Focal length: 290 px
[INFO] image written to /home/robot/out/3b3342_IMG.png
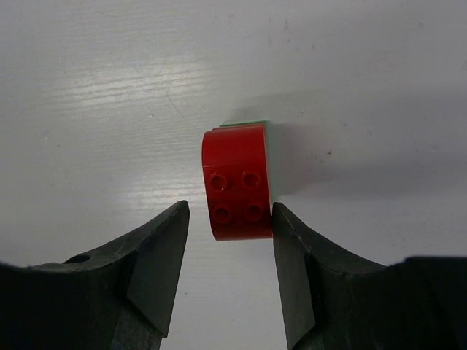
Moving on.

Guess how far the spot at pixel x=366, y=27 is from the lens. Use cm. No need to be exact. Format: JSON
{"estimate_cm": 18}
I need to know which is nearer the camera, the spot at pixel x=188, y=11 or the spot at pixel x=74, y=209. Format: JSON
{"estimate": "spot at pixel x=188, y=11"}
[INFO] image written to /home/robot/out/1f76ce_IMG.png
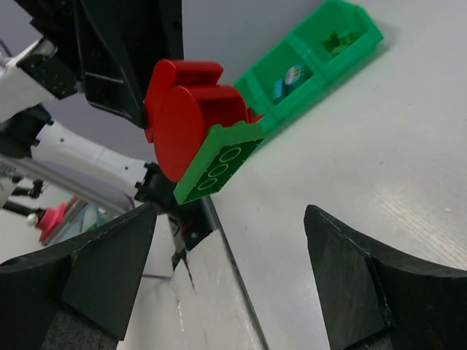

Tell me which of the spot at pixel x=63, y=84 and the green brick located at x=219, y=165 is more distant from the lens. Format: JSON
{"estimate": "spot at pixel x=63, y=84"}
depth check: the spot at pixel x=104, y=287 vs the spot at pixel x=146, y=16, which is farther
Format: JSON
{"estimate": "spot at pixel x=146, y=16"}
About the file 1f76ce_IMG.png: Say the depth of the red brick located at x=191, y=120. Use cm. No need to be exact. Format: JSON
{"estimate_cm": 15}
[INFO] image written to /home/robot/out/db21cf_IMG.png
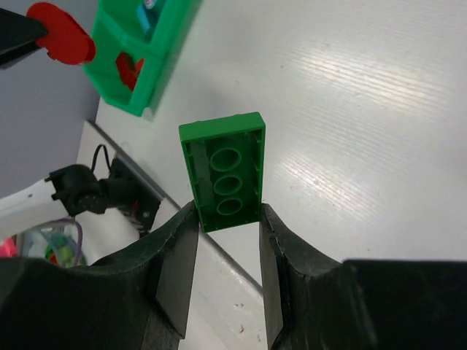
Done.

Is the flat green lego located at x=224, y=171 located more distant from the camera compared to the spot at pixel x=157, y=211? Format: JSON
{"estimate": false}
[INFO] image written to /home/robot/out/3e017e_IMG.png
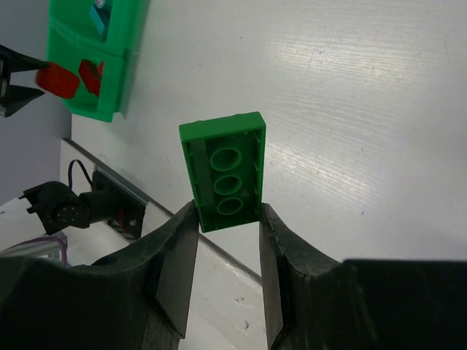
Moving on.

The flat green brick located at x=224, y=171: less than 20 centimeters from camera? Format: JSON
{"estimate": true}
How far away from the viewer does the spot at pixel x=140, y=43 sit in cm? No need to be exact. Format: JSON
{"estimate_cm": 48}
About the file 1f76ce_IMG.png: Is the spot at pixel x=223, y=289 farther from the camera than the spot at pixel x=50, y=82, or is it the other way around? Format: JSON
{"estimate": "spot at pixel x=223, y=289"}
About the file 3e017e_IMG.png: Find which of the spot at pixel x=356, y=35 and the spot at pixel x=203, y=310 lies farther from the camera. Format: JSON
{"estimate": "spot at pixel x=203, y=310"}
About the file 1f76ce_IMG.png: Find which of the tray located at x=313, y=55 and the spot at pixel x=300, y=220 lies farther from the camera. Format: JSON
{"estimate": "tray located at x=313, y=55"}
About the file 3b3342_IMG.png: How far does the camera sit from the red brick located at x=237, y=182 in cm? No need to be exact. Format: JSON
{"estimate_cm": 14}
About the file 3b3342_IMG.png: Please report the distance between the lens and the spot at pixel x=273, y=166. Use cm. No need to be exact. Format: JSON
{"estimate_cm": 21}
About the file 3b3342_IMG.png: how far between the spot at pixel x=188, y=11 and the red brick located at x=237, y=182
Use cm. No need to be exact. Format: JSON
{"estimate_cm": 12}
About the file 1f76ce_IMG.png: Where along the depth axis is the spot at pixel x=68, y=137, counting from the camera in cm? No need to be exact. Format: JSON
{"estimate_cm": 51}
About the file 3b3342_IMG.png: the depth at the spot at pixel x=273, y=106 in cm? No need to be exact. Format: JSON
{"estimate_cm": 20}
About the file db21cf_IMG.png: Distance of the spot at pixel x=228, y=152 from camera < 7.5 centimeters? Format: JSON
{"estimate": false}
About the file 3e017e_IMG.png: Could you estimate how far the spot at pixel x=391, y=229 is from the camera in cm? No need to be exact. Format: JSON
{"estimate_cm": 26}
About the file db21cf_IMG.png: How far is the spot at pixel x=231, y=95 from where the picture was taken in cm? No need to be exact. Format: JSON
{"estimate_cm": 43}
